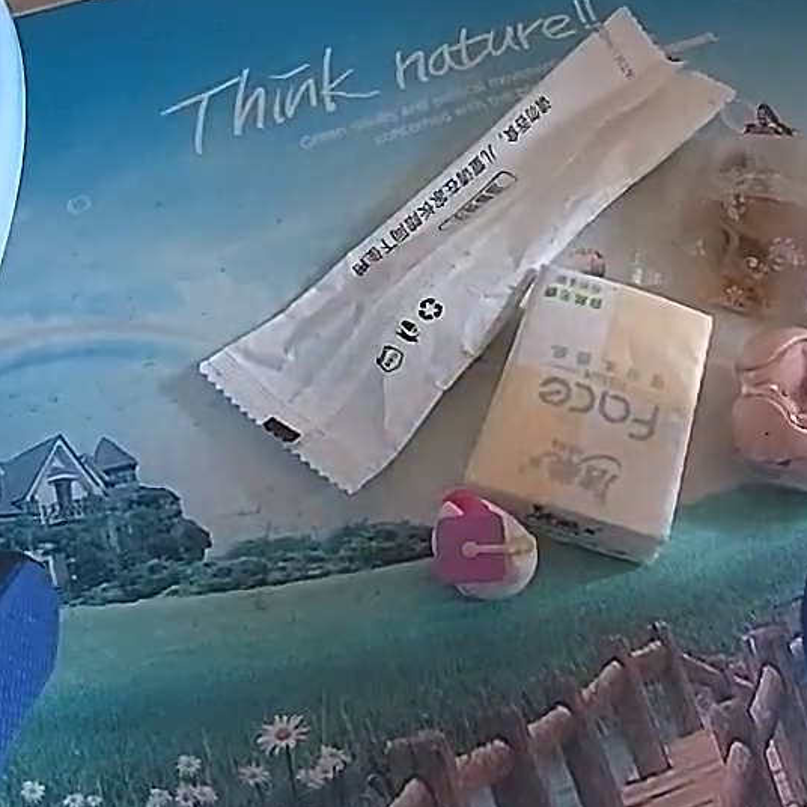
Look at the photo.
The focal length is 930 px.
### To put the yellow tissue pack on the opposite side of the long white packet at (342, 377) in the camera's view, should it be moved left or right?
left

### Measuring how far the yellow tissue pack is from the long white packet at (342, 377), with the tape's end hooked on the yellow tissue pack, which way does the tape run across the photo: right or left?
left

